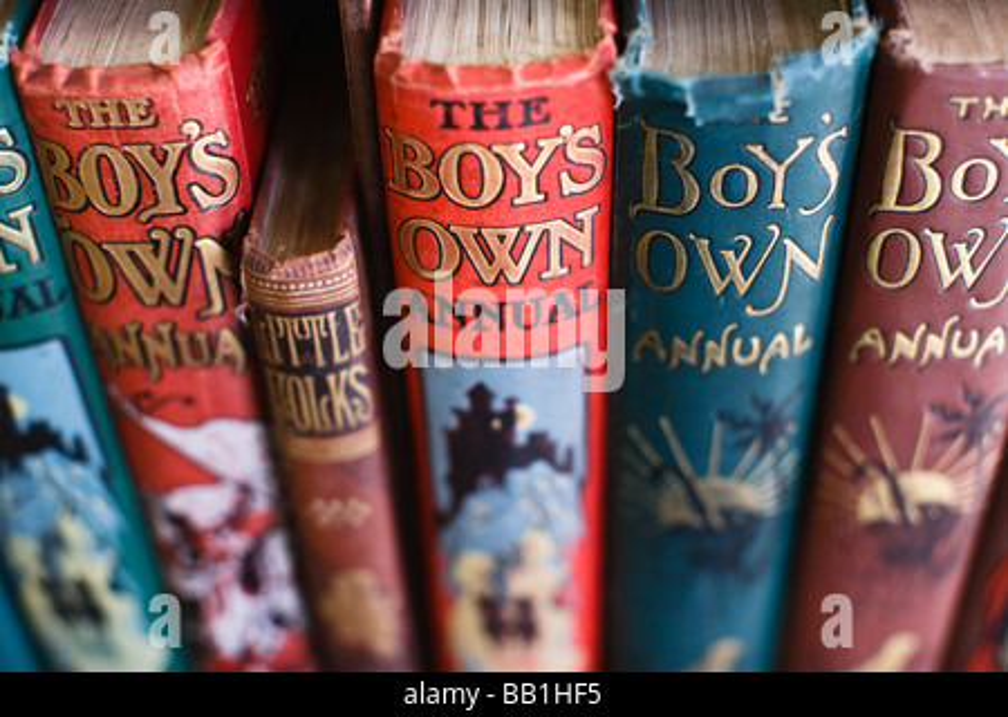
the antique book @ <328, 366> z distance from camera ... 0.376 metres
